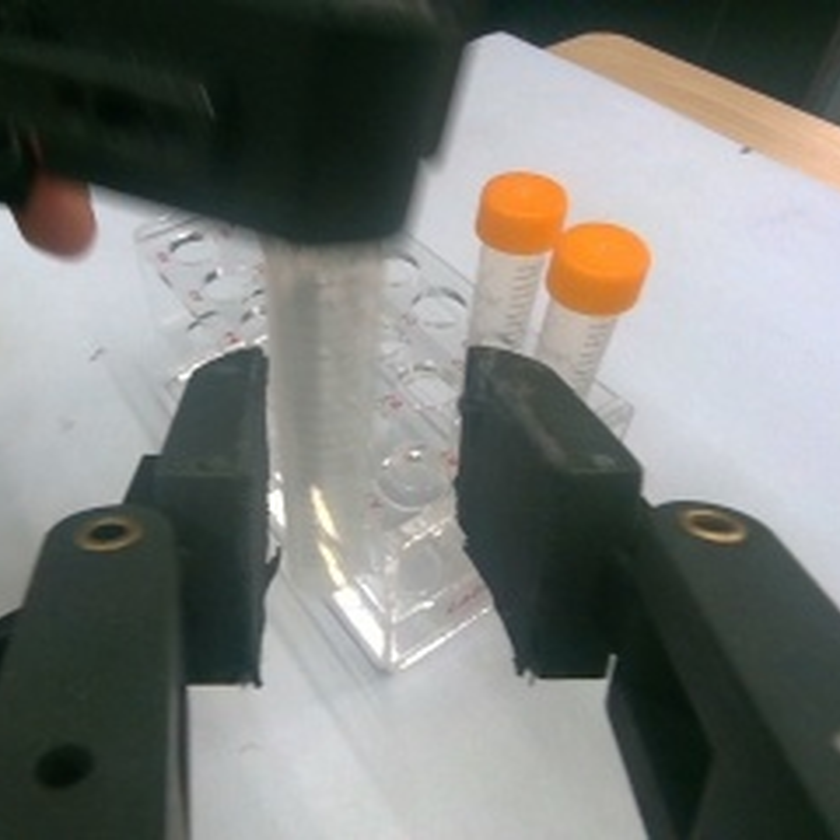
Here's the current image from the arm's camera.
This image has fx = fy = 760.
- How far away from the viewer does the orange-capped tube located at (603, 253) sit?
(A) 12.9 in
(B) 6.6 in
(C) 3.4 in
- B
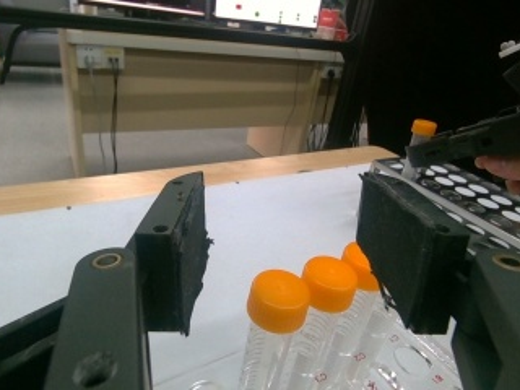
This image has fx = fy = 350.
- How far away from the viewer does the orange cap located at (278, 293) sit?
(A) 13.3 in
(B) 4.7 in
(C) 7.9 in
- B
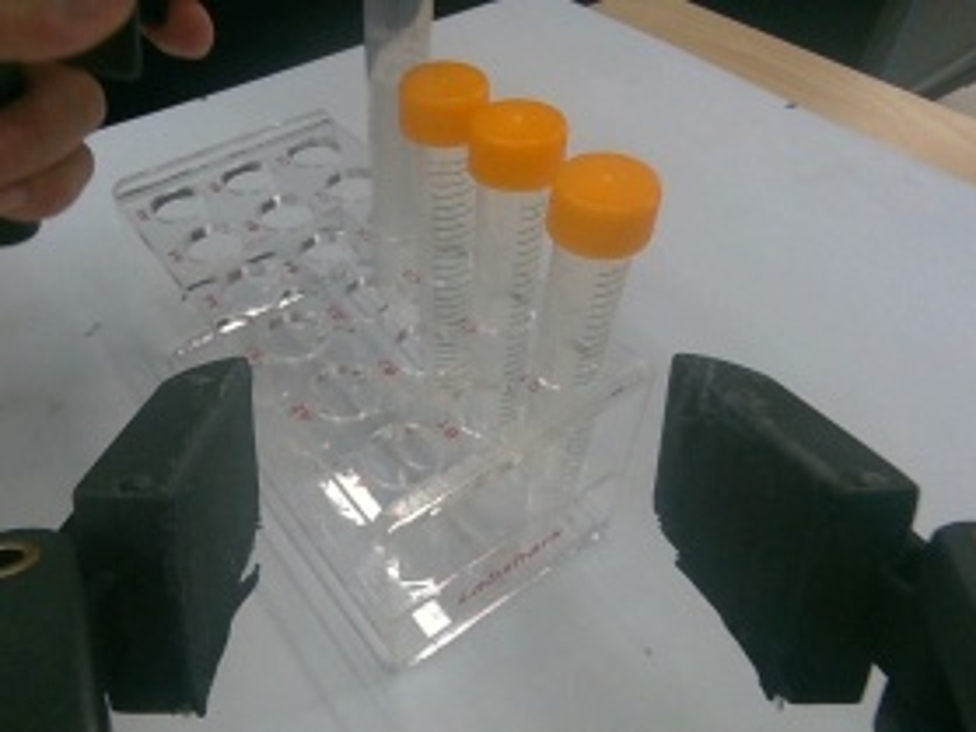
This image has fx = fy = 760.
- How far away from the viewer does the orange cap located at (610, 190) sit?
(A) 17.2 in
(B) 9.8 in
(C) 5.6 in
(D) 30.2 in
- C
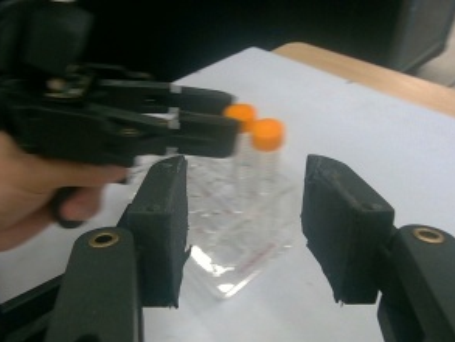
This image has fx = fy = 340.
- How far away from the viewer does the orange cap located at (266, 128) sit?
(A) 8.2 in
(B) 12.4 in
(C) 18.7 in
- A
